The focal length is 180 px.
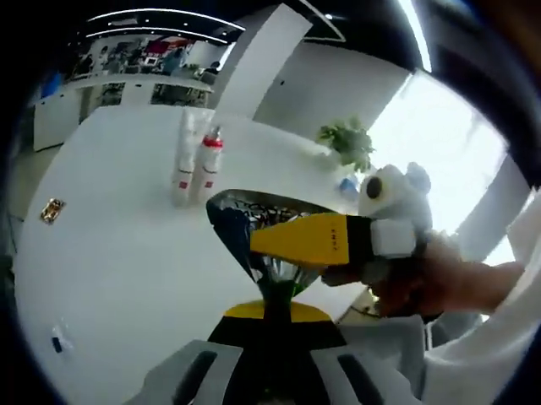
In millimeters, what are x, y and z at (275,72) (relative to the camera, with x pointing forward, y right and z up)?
(2004, -62, 2232)

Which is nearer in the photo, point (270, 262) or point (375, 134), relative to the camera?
point (270, 262)

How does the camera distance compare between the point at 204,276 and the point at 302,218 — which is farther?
the point at 204,276

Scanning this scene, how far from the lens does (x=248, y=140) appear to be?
0.76 m

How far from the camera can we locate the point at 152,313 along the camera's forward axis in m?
0.17

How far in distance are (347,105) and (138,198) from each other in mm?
2833

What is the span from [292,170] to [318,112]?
7.776 feet

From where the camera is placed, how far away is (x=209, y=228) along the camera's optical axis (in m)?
0.32

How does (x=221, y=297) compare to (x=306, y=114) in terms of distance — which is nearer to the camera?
(x=221, y=297)

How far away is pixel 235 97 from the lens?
207.2cm

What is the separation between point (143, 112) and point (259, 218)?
88.6 cm

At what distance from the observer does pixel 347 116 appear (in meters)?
2.19

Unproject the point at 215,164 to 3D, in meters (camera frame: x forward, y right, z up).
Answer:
(0.306, -0.117, 0.103)

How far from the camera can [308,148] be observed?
1.20 m

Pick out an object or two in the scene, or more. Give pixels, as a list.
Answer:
- white table (110, 270)

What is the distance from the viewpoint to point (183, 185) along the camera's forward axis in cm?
28.7

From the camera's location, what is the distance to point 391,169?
0.14 m

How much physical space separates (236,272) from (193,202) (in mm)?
177
